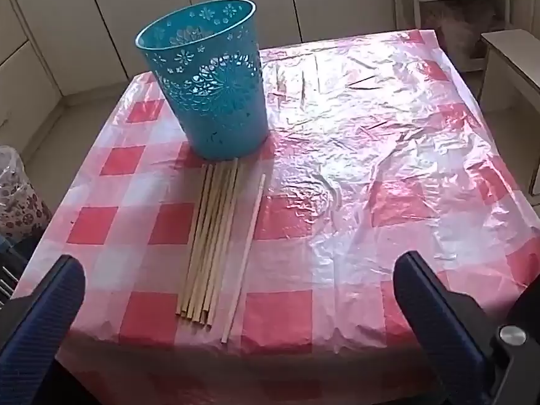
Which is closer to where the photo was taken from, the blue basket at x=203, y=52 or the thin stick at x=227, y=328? the thin stick
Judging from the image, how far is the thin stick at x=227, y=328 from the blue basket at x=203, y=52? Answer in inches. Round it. 9 inches
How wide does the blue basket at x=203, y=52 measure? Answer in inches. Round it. 4 inches
